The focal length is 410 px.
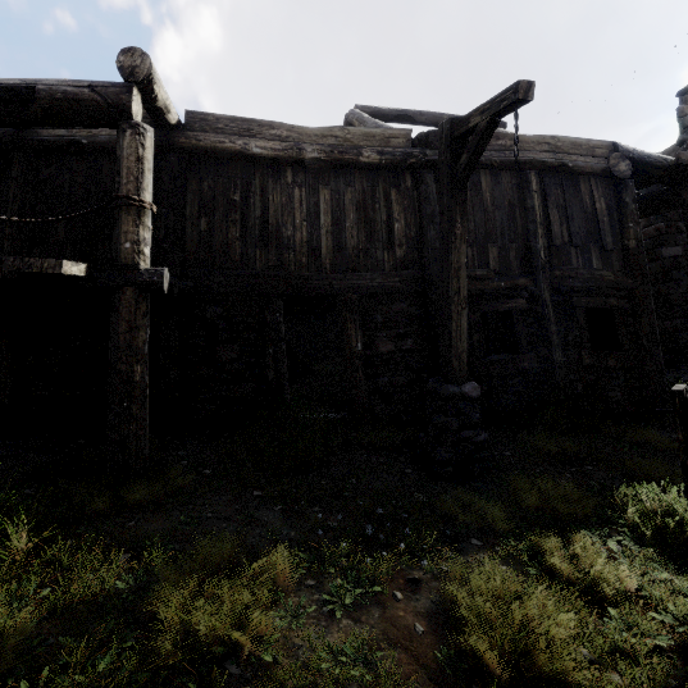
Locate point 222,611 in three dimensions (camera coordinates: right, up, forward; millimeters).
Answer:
(-780, -1689, 2702)

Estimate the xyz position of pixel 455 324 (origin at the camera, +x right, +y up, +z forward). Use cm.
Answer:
(153, 30, 567)

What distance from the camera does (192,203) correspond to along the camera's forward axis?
7.03 meters

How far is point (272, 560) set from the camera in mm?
3293

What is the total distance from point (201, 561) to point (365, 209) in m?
6.39

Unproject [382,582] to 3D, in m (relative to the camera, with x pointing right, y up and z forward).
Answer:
(0.30, -1.90, 3.43)

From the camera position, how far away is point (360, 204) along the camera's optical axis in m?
7.76

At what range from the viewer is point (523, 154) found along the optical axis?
846 cm

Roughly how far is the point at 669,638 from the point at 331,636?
8.29 ft

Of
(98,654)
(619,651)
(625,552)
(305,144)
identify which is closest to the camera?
(98,654)

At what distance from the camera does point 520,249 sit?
27.9 feet

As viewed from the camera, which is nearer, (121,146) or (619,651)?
(619,651)

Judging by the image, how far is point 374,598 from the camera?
334 centimetres

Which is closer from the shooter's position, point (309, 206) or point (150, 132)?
point (150, 132)

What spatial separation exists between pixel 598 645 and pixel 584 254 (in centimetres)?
775

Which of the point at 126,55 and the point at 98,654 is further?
the point at 126,55

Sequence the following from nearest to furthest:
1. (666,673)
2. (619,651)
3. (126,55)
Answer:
(666,673)
(619,651)
(126,55)

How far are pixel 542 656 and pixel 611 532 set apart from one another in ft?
8.53

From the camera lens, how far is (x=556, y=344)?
8.43 meters

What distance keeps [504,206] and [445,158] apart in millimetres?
3585

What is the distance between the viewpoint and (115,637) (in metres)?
2.71

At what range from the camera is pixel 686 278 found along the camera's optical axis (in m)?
14.1

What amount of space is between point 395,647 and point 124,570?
2152mm
